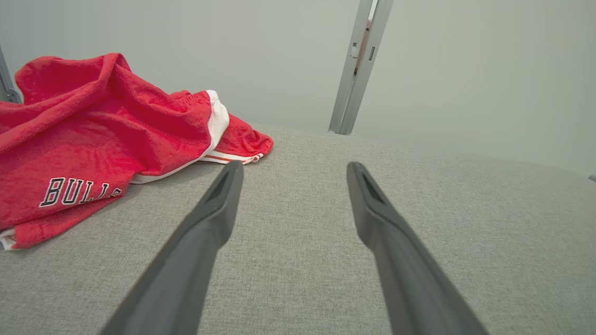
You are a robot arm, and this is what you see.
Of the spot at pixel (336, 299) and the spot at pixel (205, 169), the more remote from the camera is the spot at pixel (205, 169).
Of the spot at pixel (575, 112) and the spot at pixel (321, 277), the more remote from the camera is the spot at pixel (575, 112).
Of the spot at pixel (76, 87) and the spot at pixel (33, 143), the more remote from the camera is the spot at pixel (76, 87).
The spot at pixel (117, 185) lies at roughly 239 millimetres from the camera.
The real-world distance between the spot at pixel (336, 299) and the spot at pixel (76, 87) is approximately 326 millimetres.
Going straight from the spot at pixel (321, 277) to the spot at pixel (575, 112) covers 1068 millimetres.
